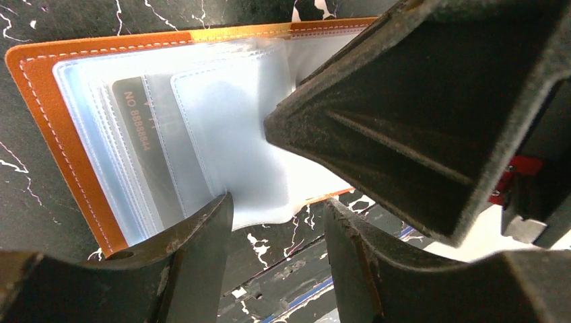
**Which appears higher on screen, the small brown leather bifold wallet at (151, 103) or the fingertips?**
the small brown leather bifold wallet at (151, 103)

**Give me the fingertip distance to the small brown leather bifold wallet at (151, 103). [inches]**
2.9 in

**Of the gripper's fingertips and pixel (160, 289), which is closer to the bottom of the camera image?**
pixel (160, 289)

